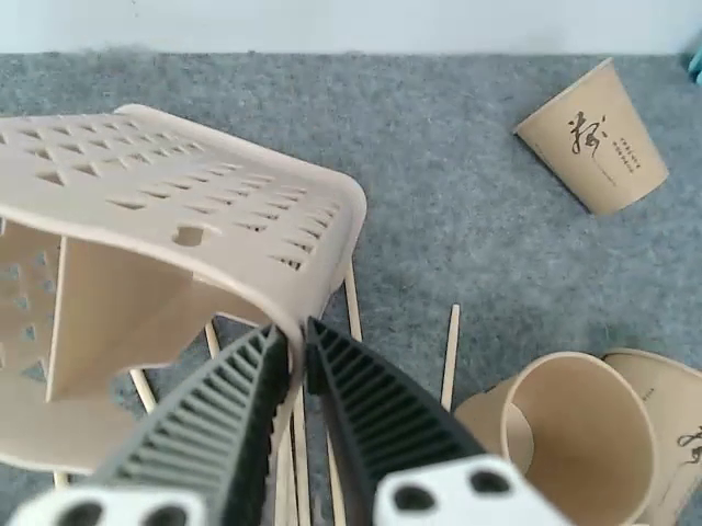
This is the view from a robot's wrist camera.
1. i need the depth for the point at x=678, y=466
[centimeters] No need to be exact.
Approximately 26 cm.
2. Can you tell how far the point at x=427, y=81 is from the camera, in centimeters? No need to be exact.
Approximately 37 cm.
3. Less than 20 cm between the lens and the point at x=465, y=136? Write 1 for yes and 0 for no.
0
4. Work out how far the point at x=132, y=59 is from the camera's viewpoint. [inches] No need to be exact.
Approximately 13 in.
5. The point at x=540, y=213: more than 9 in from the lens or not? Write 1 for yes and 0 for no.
1
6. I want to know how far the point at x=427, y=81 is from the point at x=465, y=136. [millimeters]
Approximately 53 mm.
